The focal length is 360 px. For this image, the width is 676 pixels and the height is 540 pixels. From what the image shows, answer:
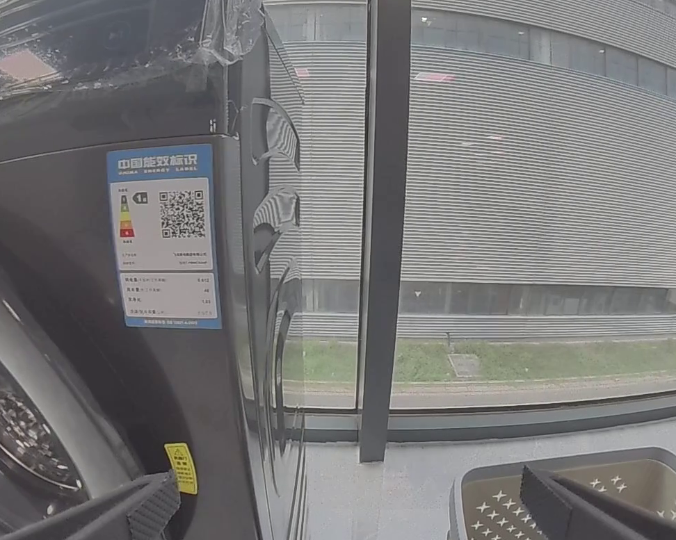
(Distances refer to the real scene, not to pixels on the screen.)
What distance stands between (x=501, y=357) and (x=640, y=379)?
58.6 cm

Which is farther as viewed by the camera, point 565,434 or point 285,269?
point 565,434

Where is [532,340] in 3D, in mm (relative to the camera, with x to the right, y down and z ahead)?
(554, 195, 943)

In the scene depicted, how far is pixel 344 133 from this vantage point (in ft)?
2.625

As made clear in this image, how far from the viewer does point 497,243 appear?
0.877 meters

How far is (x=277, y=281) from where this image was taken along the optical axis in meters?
0.349

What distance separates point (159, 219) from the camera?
0.196m

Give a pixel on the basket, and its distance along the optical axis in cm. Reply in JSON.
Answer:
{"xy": [494, 539], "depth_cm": 43.5}

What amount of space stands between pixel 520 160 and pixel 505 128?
0.085 meters

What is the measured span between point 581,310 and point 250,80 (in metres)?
1.056

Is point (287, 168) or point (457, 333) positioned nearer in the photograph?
point (287, 168)

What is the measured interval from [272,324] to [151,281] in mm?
132

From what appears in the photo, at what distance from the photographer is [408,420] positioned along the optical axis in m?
0.958

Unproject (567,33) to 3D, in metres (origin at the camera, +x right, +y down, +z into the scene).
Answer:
(0.575, -0.610, 0.731)

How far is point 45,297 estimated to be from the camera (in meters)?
0.210

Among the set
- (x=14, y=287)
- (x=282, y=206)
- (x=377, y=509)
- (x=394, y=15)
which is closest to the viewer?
(x=14, y=287)

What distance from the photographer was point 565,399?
3.260 feet

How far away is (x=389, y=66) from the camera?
635 millimetres
